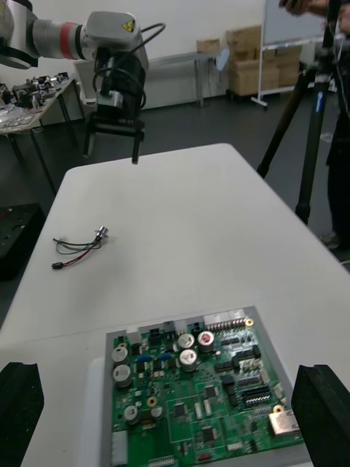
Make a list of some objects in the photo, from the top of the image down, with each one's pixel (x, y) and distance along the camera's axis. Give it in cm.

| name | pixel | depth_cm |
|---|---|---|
| whiteboard | [279, 25] | 394.1 |
| cardboard box | [248, 39] | 463.6 |
| cardboard box | [204, 46] | 463.6 |
| cardboard box | [296, 50] | 450.3 |
| black tripod | [322, 74] | 93.3 |
| cardboard box | [289, 74] | 467.6 |
| cardboard box | [243, 82] | 465.2 |
| connector with wires | [63, 247] | 77.7 |
| green circuit board | [232, 403] | 27.6 |

